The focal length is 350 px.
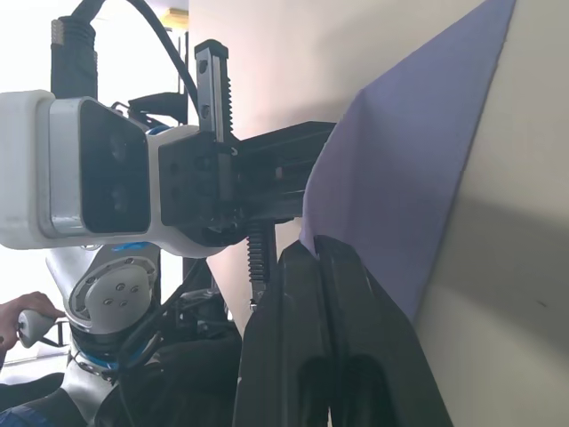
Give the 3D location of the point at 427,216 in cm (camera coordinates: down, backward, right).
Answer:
(0.2, -11.0, 4.5)

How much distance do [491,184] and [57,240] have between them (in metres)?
0.123

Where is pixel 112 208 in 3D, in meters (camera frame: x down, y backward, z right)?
(0.000, -0.108, -0.054)

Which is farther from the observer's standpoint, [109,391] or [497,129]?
[109,391]

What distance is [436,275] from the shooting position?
0.113m

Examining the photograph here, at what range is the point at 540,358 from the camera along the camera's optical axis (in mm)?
88

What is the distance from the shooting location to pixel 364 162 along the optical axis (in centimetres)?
11.5

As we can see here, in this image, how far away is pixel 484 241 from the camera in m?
0.098

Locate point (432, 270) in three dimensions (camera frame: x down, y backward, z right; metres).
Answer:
(0.020, -0.114, 0.049)

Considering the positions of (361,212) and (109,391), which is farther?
(109,391)

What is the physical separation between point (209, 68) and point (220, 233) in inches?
2.79

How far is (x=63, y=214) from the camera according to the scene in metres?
0.093

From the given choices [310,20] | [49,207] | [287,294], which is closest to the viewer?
[287,294]

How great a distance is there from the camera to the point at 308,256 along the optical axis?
0.079m

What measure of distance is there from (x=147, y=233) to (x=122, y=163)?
0.032 meters

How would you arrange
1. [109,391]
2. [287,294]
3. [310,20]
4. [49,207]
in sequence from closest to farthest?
[287,294]
[49,207]
[310,20]
[109,391]

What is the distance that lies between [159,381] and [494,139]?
327 millimetres

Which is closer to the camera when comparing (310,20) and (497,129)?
(497,129)

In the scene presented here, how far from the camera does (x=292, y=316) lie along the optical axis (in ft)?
0.205

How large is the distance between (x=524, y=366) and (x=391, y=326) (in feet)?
0.186

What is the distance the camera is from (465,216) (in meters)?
0.103

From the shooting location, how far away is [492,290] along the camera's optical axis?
0.320 feet
